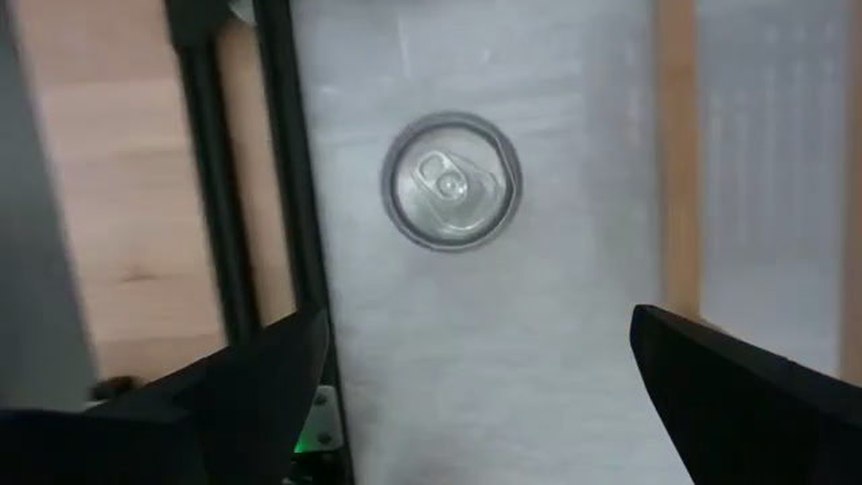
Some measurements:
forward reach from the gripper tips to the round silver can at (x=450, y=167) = 20.5 cm
